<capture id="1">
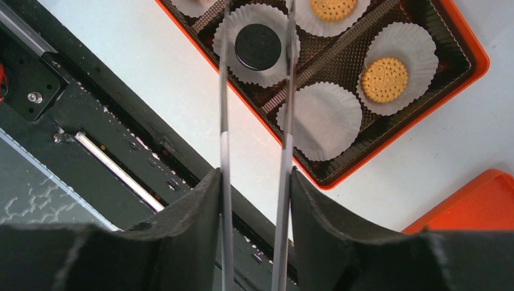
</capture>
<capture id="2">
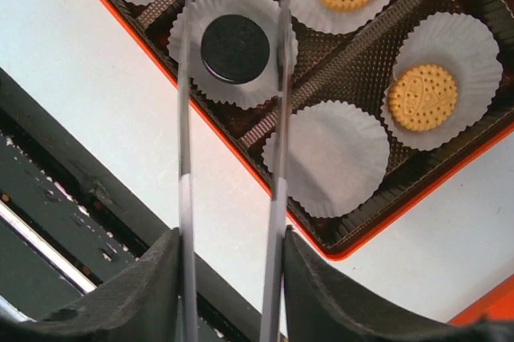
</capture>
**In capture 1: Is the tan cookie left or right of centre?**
right

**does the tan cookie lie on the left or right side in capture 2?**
right

